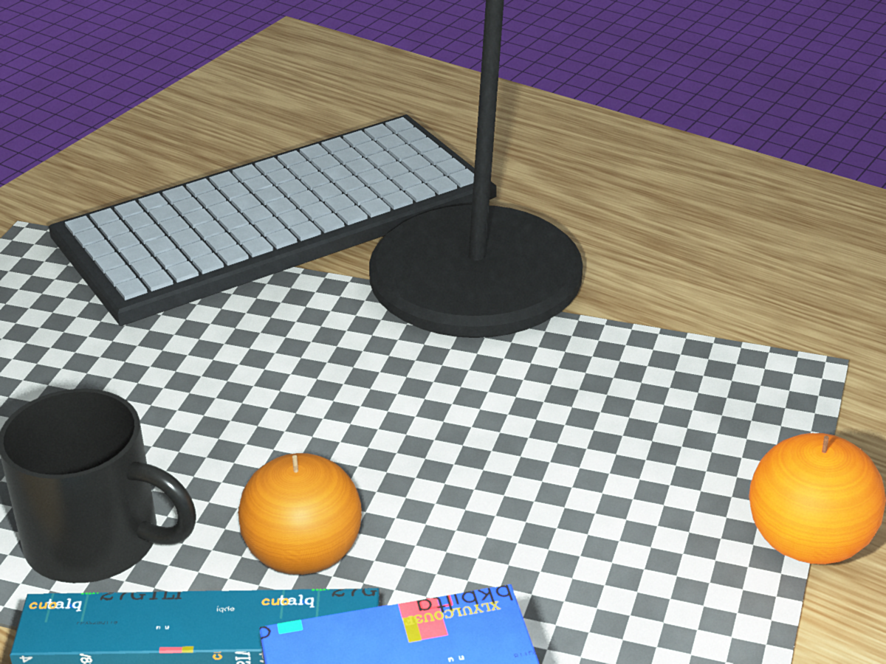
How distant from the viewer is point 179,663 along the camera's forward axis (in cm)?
81.0

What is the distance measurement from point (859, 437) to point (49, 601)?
48.7cm

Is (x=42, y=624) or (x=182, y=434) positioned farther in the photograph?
(x=182, y=434)

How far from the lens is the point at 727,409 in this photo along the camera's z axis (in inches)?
39.73

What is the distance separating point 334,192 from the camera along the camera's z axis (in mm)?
1193

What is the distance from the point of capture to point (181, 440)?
994 mm

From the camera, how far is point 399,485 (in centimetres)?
95.8

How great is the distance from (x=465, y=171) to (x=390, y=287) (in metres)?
0.161

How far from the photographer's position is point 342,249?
1.158 meters

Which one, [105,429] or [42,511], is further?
[105,429]

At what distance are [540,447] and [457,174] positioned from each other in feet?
0.981

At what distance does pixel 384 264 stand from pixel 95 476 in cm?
31.8

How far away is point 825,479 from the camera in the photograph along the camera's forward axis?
86.0cm

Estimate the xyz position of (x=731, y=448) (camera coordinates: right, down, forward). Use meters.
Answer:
(0.174, 0.070, 0.979)

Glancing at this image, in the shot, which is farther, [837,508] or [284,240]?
[284,240]

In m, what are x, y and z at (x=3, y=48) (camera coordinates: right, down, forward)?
(-0.838, -0.541, 3.094)

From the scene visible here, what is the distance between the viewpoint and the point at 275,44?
4.706 feet
